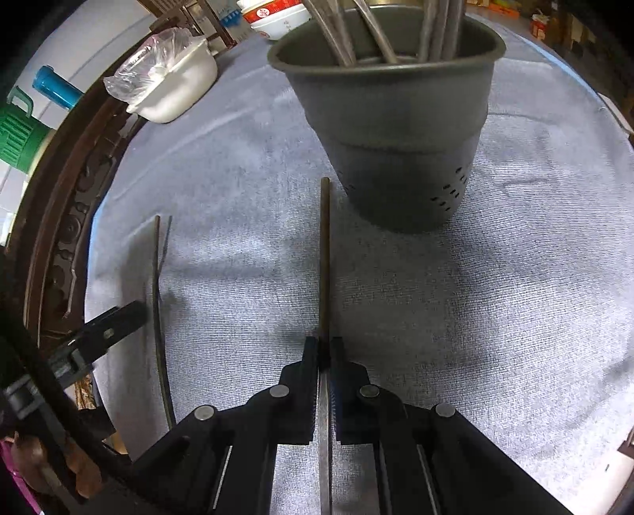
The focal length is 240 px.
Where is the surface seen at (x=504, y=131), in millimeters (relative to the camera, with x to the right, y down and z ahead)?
(137, -110, 117)

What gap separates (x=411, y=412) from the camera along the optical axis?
2.73 inches

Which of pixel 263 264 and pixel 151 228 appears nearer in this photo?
pixel 263 264

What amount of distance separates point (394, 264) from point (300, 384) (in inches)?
3.07

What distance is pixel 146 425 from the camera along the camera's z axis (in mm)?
168

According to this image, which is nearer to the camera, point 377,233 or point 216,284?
point 377,233

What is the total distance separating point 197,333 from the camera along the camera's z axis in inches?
6.35

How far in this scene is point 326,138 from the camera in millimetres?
77

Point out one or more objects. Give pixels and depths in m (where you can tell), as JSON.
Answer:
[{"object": "green flask", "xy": [18, 134]}, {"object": "grey utensil holder", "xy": [396, 130], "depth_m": 0.056}, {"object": "dark chopstick", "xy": [325, 253], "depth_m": 0.140}]

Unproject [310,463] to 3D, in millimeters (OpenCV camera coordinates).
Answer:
(-6, 111, 116)

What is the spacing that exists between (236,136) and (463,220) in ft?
0.706

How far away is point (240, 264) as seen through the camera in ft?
0.525

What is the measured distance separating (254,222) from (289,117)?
0.360 ft

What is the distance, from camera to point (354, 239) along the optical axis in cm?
13.7

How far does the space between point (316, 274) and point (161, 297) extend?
0.486ft

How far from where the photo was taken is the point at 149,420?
6.60 inches

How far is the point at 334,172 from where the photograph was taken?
0.501ft

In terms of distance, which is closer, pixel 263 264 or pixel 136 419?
pixel 263 264
